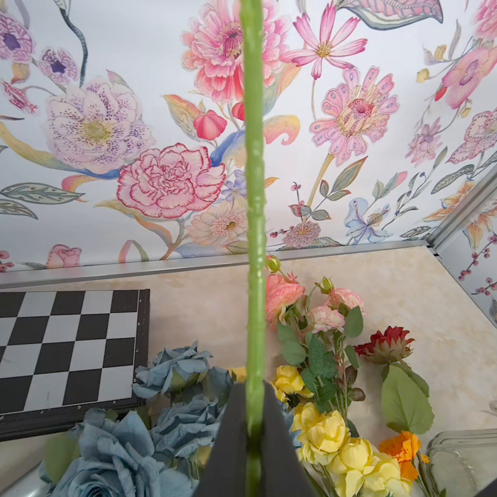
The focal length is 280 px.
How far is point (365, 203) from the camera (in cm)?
60.6
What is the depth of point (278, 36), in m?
0.327
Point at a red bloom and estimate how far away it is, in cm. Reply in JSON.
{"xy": [386, 349], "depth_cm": 44.0}
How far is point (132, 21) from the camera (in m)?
0.279
